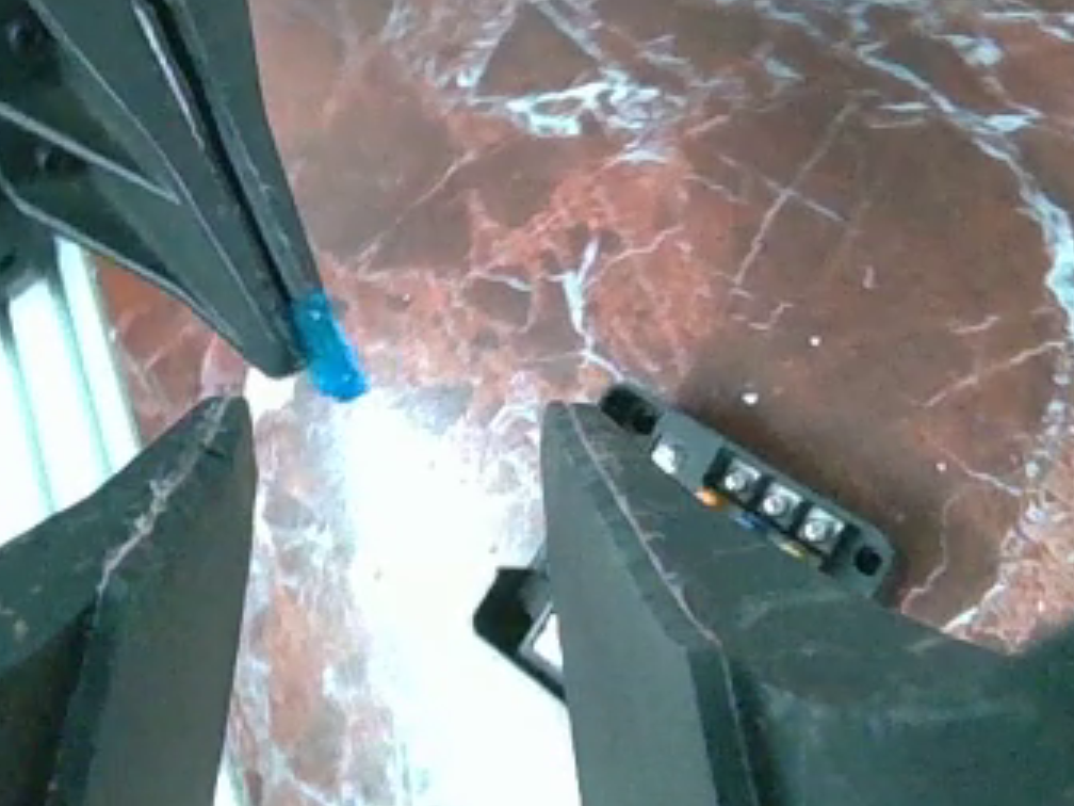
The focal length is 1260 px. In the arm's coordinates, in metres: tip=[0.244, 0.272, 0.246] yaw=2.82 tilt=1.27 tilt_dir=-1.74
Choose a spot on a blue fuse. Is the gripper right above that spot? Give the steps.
Blue fuse: at (337, 366)
Going straight down, the gripper lands at: (769, 600)
Offset right in the image ≈ -0.035 m
Offset up in the image ≈ 0.025 m
Image right, in the arm's axes = (cos(yaw), sin(yaw)) = (cos(2.82), sin(2.82)) = (-0.949, 0.316)
Image up, in the arm's axes = (-sin(yaw), cos(yaw)) = (-0.316, -0.949)
Move = offset right × image right + offset up × image up = -0.035 × (-0.949, 0.316) + 0.025 × (-0.316, -0.949) = (0.025, -0.035) m
Goal = tip + move = (0.244, 0.272) + (0.025, -0.035) = (0.269, 0.237) m
Distance to move = √(0.025² + (-0.035)²) = 0.043 m
Lined up (within 0.02 m)? 0.043 ≥ 0.02, so no
